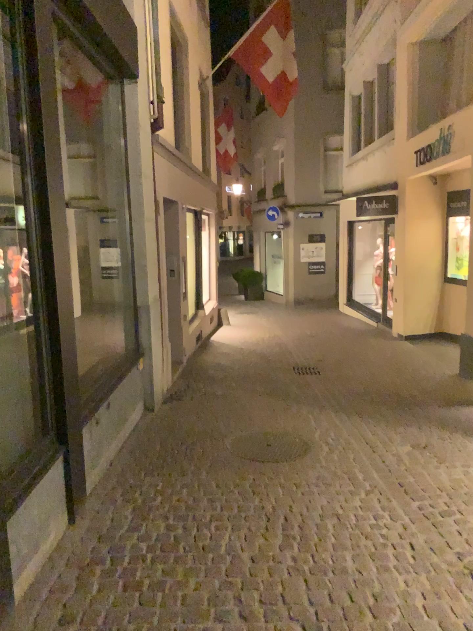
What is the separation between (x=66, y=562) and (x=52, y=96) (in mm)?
2399

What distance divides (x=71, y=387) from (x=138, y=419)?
6.83ft

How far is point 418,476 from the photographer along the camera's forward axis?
369 cm

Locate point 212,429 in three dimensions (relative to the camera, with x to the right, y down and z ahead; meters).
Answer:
(-0.21, 1.09, 4.75)

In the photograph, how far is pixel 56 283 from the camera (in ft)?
9.33

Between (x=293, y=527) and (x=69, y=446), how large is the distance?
4.43 feet

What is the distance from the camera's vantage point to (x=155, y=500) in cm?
334

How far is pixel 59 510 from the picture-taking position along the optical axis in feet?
9.55

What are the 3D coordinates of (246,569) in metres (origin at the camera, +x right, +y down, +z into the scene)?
(0.05, 1.28, 2.59)

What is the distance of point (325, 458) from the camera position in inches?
160

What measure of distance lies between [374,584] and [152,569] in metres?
1.07

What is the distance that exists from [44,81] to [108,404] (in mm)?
2328

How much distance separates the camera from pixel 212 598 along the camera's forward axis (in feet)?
7.75

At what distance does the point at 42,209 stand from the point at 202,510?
1980 mm

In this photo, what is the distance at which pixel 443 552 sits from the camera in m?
2.74

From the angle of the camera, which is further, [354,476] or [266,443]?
[266,443]

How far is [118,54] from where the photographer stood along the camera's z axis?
4176 mm

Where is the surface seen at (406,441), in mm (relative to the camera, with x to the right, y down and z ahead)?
(1417, 1098, 4363)

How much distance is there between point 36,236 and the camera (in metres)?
2.79
